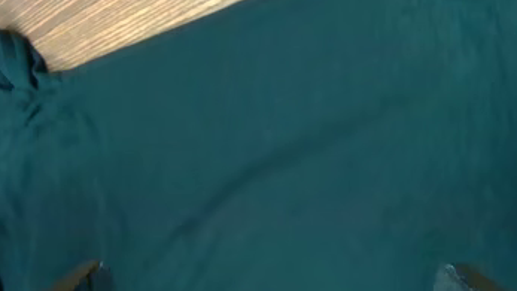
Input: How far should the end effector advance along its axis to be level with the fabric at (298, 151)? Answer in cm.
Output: 22.7
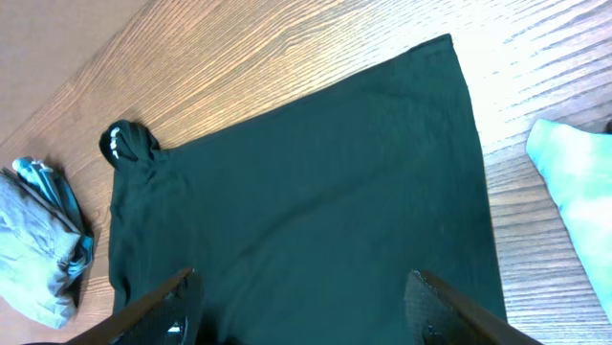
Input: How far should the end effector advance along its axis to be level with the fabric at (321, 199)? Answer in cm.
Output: 22.6
